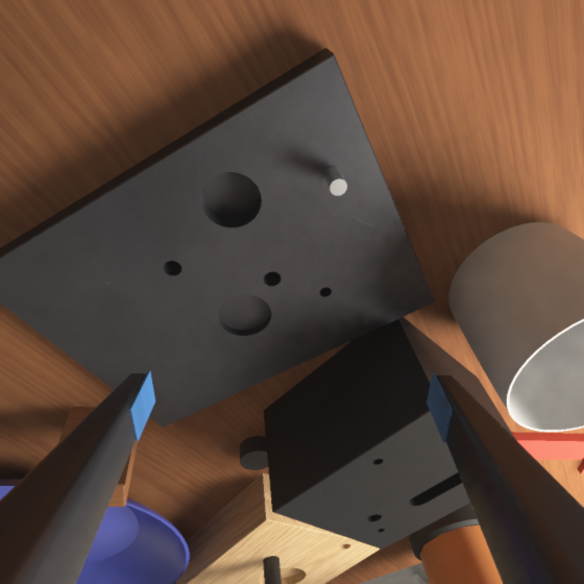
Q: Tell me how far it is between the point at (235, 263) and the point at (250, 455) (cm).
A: 15.5
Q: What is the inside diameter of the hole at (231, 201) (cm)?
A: 2.4
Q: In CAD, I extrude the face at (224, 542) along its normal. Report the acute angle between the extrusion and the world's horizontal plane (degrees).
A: 0
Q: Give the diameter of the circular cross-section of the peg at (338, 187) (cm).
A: 0.7
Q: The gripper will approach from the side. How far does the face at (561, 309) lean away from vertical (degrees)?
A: 2
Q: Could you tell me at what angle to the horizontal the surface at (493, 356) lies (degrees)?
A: 88
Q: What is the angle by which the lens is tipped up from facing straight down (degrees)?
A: 38
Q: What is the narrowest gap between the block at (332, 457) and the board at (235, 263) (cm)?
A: 0.5
